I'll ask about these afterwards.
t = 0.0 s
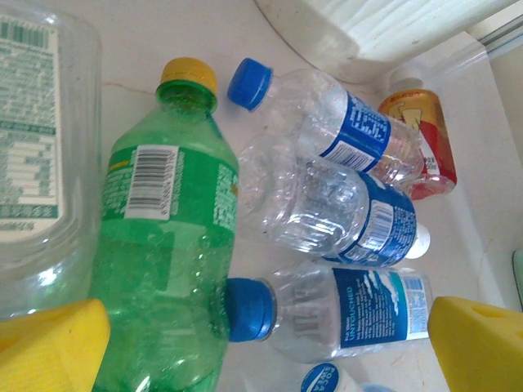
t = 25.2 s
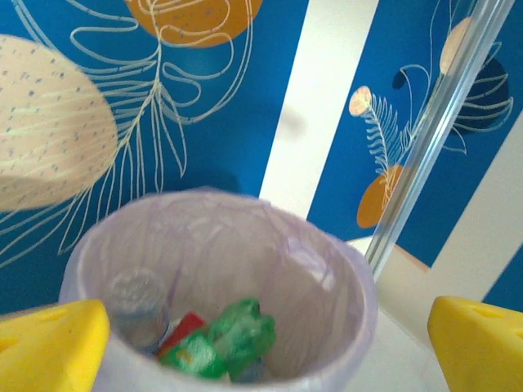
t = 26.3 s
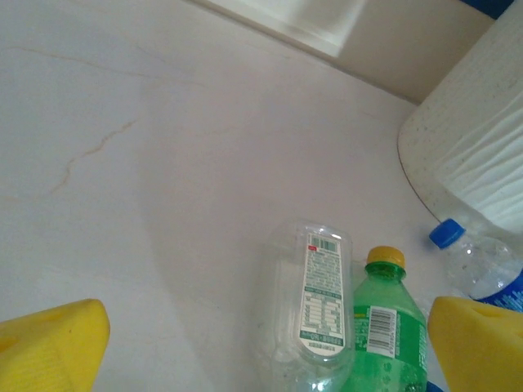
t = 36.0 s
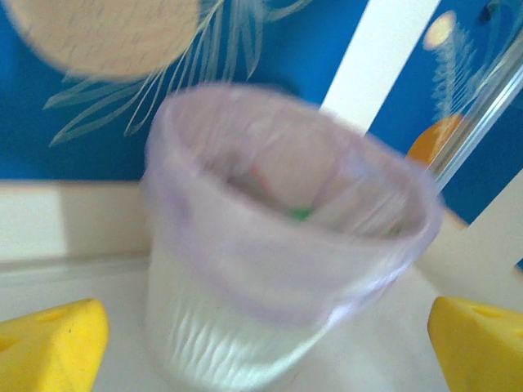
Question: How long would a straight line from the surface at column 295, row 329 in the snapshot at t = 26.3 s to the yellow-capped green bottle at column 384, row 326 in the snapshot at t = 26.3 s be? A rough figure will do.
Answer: 6 cm

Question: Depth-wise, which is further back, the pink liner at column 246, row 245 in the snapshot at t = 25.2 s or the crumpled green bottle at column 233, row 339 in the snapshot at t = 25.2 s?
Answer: the pink liner

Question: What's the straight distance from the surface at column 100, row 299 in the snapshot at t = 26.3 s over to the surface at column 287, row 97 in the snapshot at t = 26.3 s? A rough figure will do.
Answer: 29 cm

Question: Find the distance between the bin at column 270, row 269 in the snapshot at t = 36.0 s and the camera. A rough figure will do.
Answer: 21 cm

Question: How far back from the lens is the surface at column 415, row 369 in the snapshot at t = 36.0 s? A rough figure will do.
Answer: 51 cm

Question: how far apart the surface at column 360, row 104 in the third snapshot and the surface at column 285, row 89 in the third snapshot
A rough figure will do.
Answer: 12 cm

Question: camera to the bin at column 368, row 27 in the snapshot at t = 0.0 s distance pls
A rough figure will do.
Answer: 25 cm

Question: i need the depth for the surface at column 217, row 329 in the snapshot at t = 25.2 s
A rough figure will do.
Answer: 32 cm

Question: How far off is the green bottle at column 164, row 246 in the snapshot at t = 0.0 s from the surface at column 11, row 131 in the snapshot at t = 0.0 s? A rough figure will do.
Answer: 6 cm

